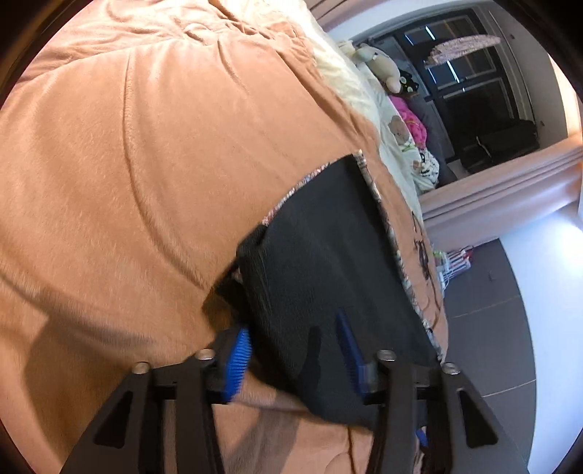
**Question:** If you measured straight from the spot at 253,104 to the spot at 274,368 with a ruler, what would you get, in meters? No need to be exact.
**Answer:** The straight-line distance between the spot at 253,104 and the spot at 274,368 is 0.26 m.

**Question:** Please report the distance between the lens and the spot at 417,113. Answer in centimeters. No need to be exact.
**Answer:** The distance from the camera to the spot at 417,113 is 115 cm.

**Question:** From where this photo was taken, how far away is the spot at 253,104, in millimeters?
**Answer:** The estimated depth of the spot at 253,104 from the camera is 210 mm.

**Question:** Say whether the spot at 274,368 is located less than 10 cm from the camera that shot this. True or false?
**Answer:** False

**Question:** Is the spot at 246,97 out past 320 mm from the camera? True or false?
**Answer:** False

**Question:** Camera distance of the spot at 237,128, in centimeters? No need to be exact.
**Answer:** Along the camera's viewing axis, the spot at 237,128 is 18 cm out.

